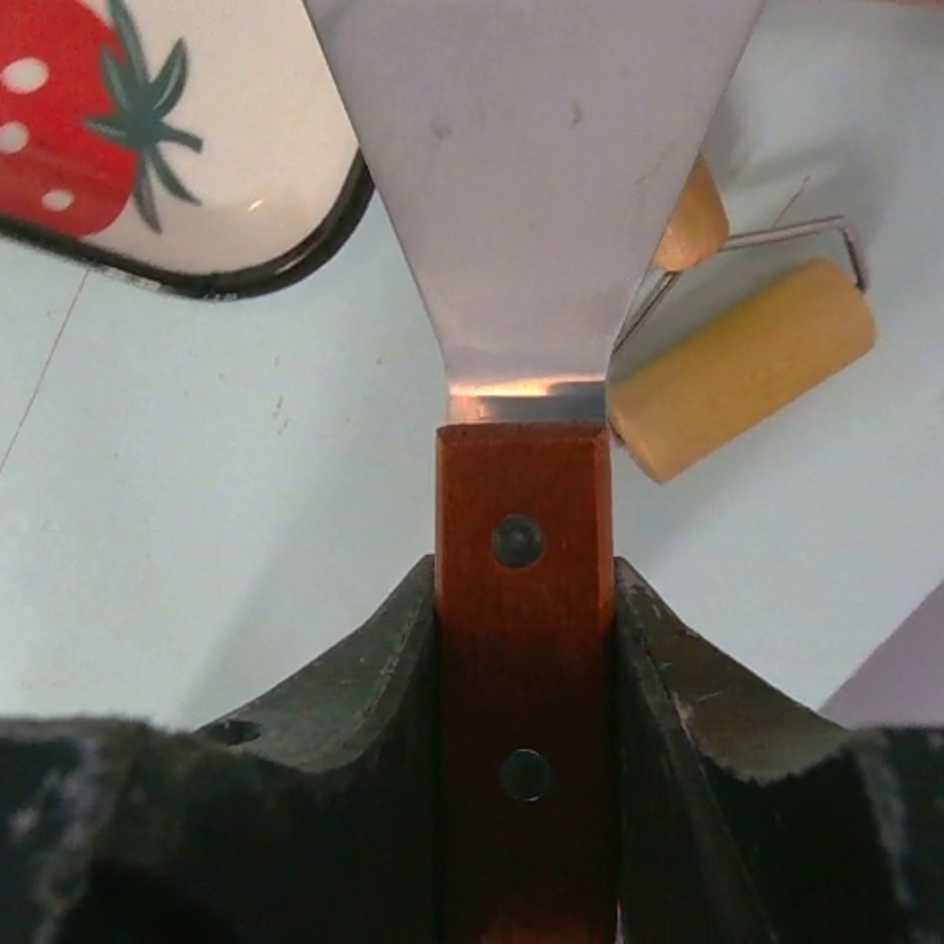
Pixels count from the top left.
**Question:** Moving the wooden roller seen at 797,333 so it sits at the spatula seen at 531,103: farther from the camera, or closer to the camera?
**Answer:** closer

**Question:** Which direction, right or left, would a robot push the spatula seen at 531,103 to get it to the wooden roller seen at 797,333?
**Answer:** right

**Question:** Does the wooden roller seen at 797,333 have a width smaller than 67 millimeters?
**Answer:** yes

